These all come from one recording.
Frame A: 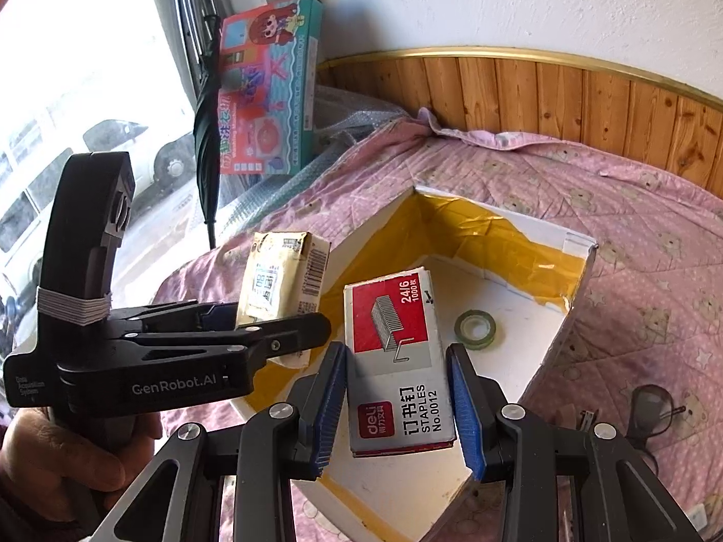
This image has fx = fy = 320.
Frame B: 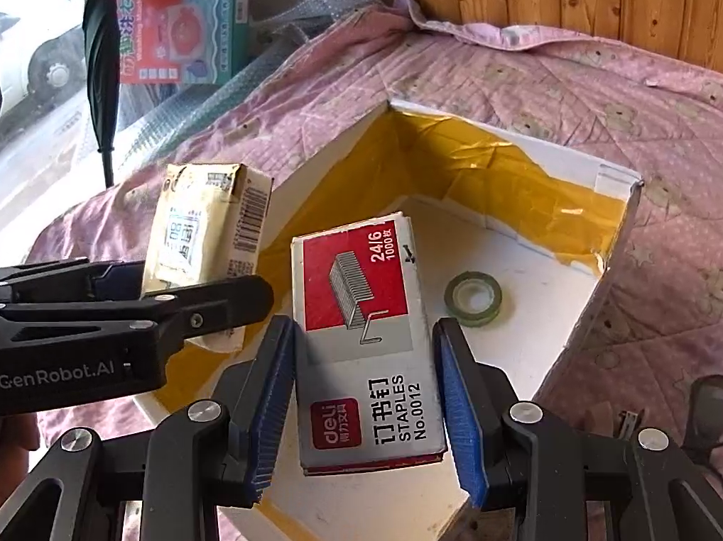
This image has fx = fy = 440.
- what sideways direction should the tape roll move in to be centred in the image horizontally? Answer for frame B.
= left
